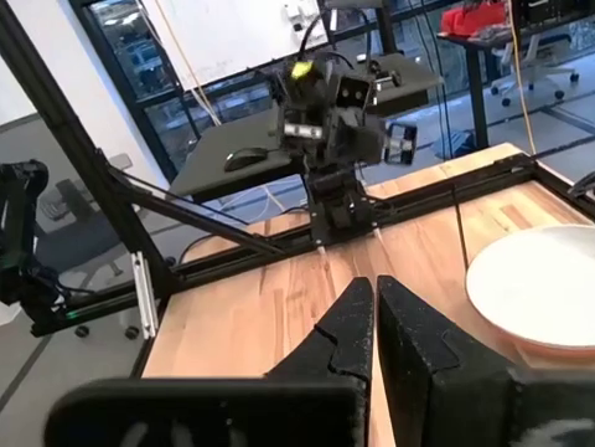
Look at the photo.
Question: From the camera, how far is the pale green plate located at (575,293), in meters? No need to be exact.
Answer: Its depth is about 0.41 meters.

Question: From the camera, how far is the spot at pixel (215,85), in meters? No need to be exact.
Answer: Its depth is about 3.23 meters.

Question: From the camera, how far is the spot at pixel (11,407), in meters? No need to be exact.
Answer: Its depth is about 2.06 meters.

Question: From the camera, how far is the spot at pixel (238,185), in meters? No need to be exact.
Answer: Its depth is about 1.08 meters.

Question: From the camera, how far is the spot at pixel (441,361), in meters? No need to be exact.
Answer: Its depth is about 0.06 meters.

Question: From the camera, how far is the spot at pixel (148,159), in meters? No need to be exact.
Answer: Its depth is about 3.55 meters.

